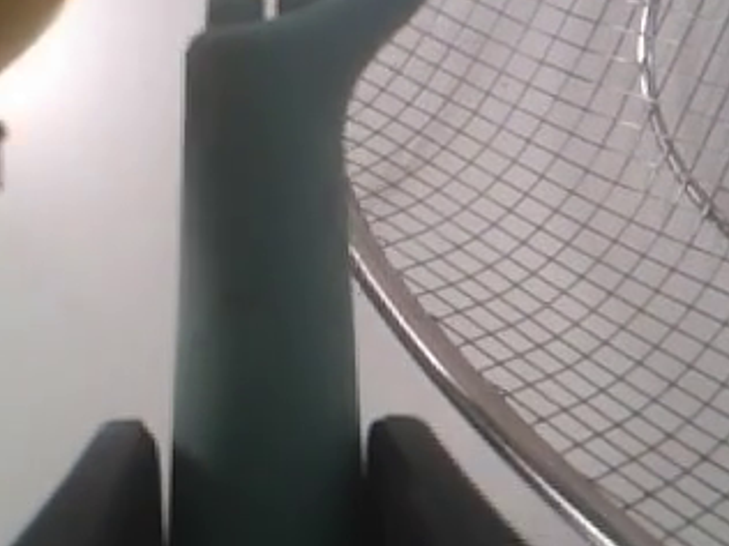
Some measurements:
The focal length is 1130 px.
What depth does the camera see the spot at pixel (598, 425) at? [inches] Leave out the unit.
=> 9.5
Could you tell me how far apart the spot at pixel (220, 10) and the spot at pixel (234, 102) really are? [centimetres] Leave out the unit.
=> 1.7
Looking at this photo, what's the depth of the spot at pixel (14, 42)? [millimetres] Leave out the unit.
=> 103
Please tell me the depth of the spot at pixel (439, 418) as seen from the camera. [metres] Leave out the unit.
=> 0.263
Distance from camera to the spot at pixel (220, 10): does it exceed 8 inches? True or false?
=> false
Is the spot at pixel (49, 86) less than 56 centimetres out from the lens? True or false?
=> true
